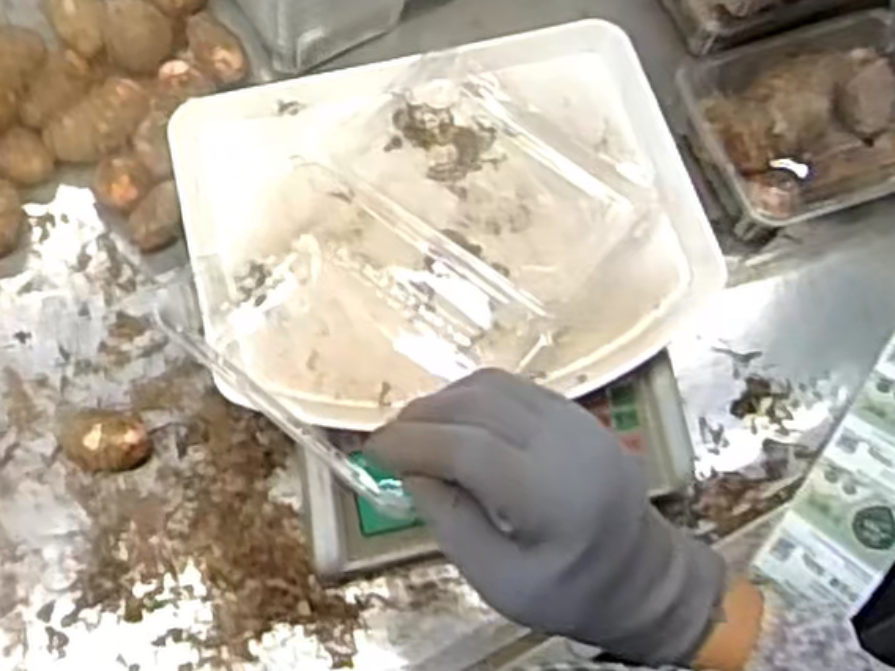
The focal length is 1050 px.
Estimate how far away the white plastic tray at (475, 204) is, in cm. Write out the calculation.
Edge pixels: (193, 287), (695, 184)
True size ≈ 30.6 cm
Size in the image = √((695 − 193)² + (287 − 184)²) = 512 px
Distance from the camera = focal length × true size ÷ size in the image = 1050 × 30.6 ÷ 512 = 62.8 cm
